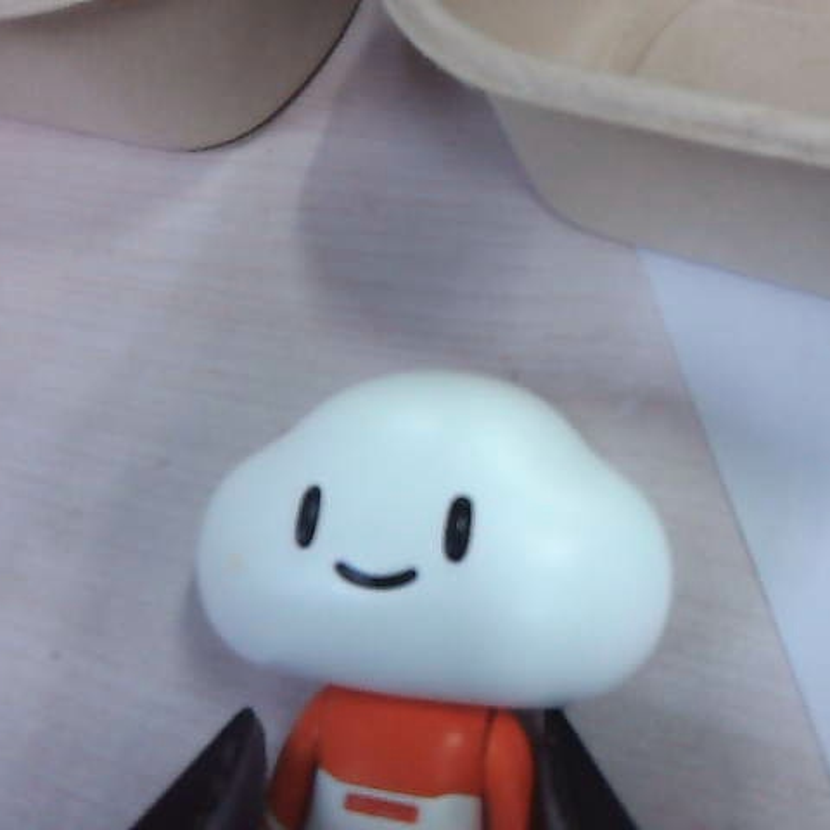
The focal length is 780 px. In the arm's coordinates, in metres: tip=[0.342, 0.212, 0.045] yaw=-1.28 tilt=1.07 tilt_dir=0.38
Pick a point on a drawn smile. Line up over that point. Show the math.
Drawn smile: pixel (376, 580)
Spot straight below the gripper: (406, 718)
Offset right in the image ≈ 0.000 m
Offset up in the image ≈ 0.011 m
Image right, in the arm's axes = (cos(yaw), sin(yaw)) = (cos(-1.28), sin(-1.28)) = (0.287, -0.958)
Image up, in the arm's axes = (-sin(yaw), cos(yaw)) = (0.958, 0.287)
Move = offset right × image right + offset up × image up = 0.000 × (0.287, -0.958) + 0.011 × (0.958, 0.287) = (0.011, 0.003) m
New position = tip + move = (0.342, 0.212) + (0.011, 0.003) = (0.353, 0.215) m
Distance to move = √(0.011² + 0.003²) = 0.011 m
Lined up before the move (within 0.02 m)? 0.011 < 0.02, so yes
